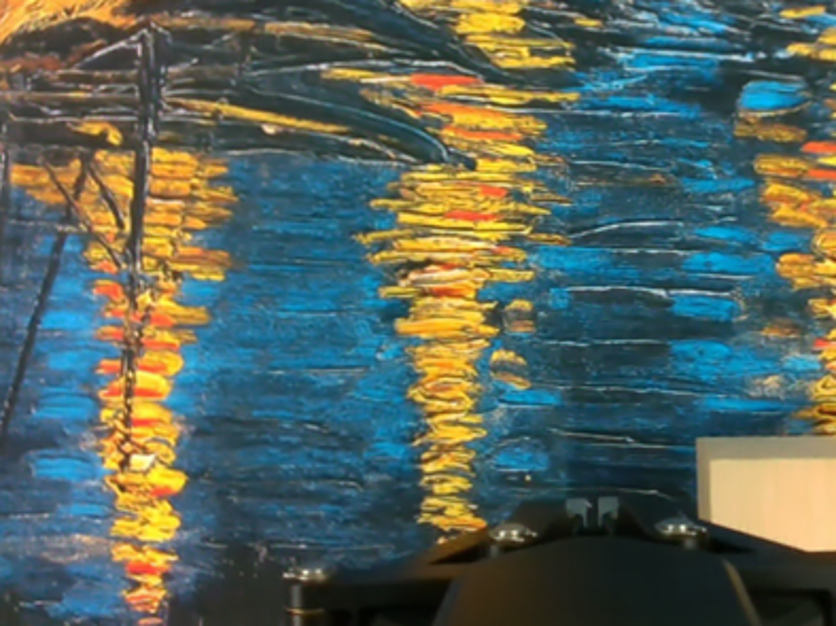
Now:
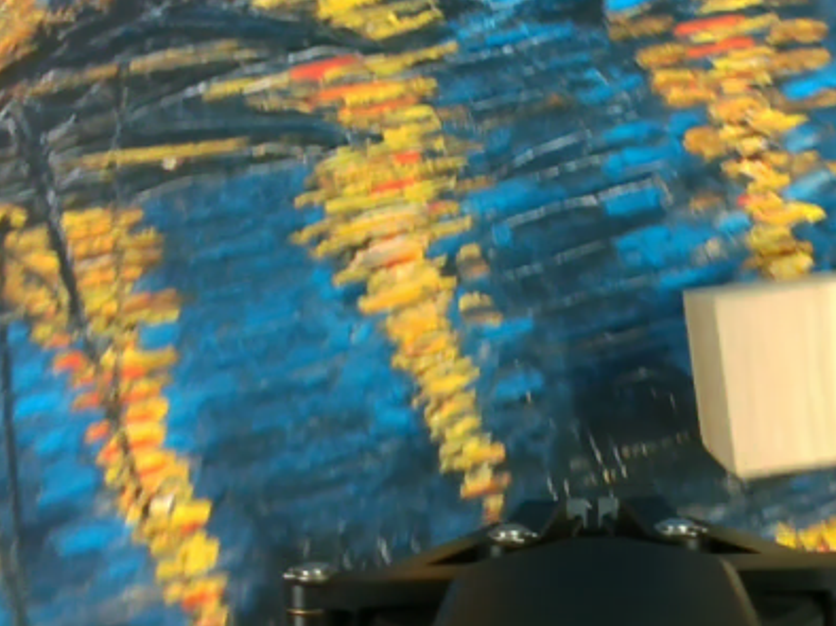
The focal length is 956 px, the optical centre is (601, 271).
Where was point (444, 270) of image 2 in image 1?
[489, 317]
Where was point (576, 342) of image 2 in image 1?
[594, 436]
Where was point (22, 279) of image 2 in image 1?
[95, 197]
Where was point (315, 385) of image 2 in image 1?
[326, 391]
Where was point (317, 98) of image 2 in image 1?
[427, 108]
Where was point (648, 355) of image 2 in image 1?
[664, 475]
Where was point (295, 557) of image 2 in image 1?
[251, 557]
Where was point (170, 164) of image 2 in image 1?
[270, 130]
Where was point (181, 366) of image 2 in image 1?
[208, 329]
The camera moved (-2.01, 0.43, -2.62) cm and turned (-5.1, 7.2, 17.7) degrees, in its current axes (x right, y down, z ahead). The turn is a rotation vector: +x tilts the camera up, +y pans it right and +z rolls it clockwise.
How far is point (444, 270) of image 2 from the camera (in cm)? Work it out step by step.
In image 1: (489, 317)
Lens distortion: small
Corrected for the turn = (489, 317) rotated by (5.1, -7.2, -17.7) degrees = (374, 284)
Disparity in x = 374 − 444 = -70 px
Pixels from centre = 374 − 601 = -227 px
Depth = (focal length × move right − pixels from centre × move ahead) / disparity = (956 × (-2.01) − (-227) × (-2.62)) / (-70) = (-1921.56 − 594.74) / (-70) = -2516.3 / (-70) = 35.9 cm
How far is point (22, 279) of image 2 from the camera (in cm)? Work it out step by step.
In image 1: (95, 197)
Lens distortion: small
Corrected for the turn = (95, 197) rotated by (5.1, -7.2, -17.7) degrees = (-83, 294)
Disparity in x = -83 − 22 = -105 px
Pixels from centre = -83 − 601 = -684 px
Depth = (focal length × move right − pixels from centre × move ahead) / disparity = (956 × (-2.01) − (-684) × (-2.62)) / (-105) = (-1921.56 − 1792.08) / (-105) = -3713.64 / (-105) = 35.4 cm
